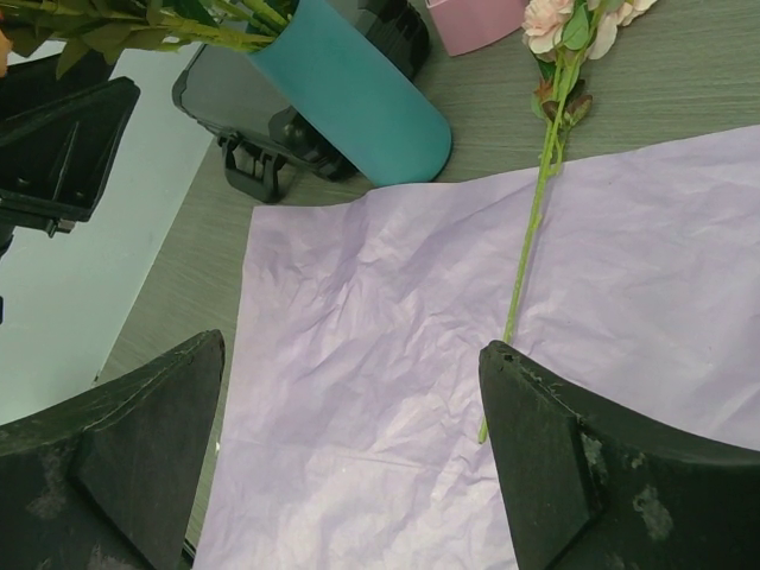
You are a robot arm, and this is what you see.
I need to center on the leaf @ 77,48. Shift left or right? Answer: left
In which lateral direction, left or right, does the tall teal-blue cylindrical vase @ 325,68 sit relative to the gripper? Answer: left
How far is the tall teal-blue cylindrical vase @ 325,68 in front of your fingers, counting only the direction they point, in cm? Roughly is fine. Answer: 32
